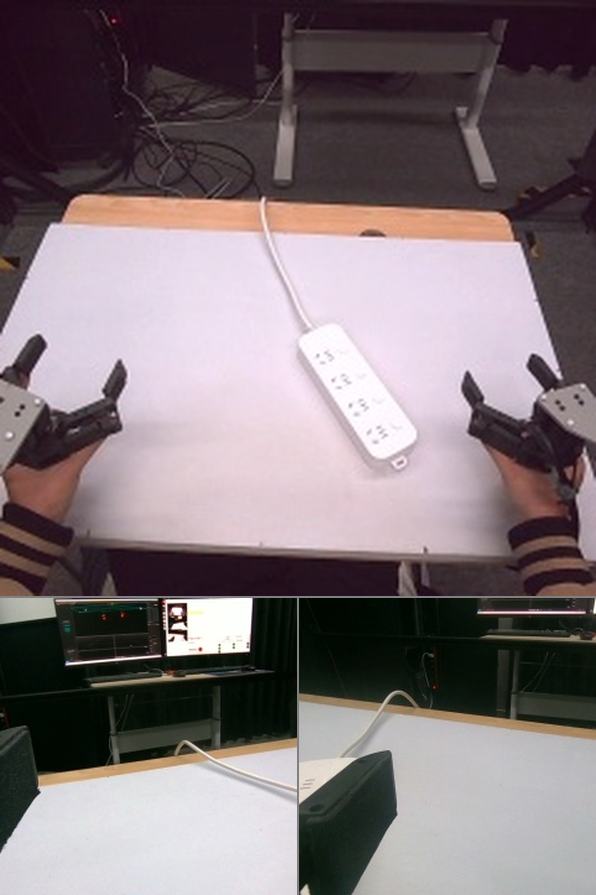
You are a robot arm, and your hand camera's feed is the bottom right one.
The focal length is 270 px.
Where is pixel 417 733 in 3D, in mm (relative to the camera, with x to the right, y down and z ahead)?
(-46, -20, 431)

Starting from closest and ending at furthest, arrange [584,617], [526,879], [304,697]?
[526,879]
[304,697]
[584,617]

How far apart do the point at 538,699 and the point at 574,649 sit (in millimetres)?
775

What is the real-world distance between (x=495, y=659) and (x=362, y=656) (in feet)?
3.06

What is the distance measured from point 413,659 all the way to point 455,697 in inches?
18.30

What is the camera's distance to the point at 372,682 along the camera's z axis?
5.494 feet

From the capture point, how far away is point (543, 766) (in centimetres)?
32.5

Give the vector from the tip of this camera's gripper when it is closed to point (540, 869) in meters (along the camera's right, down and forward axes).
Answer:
(0.046, 0.084, 0.080)

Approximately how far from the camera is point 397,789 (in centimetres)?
29.5

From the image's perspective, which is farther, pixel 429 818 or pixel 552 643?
pixel 552 643

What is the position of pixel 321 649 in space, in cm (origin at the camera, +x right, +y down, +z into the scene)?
(-62.1, -48.6, 142.0)

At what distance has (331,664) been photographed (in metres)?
1.50

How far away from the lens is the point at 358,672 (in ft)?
5.26

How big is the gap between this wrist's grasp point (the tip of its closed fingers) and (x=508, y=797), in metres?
0.17

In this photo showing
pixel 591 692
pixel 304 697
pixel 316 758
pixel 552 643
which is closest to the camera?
pixel 316 758

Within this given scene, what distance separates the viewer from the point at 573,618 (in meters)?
1.60

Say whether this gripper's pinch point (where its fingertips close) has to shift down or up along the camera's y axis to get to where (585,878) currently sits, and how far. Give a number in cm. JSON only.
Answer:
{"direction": "down", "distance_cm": 8.8}

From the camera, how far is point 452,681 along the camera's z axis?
2.25m

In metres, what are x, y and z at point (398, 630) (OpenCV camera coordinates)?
(-0.282, -0.680, 1.620)

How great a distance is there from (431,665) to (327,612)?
2.981ft

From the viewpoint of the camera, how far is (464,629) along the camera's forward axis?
2.04 metres

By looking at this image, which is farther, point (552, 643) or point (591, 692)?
point (591, 692)

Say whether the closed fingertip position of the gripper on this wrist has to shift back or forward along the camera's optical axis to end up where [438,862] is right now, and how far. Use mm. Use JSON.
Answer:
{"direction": "forward", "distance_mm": 93}

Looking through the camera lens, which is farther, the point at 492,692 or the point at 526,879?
the point at 492,692

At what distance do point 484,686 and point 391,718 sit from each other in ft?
5.63

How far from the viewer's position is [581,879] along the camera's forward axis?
18.0 cm
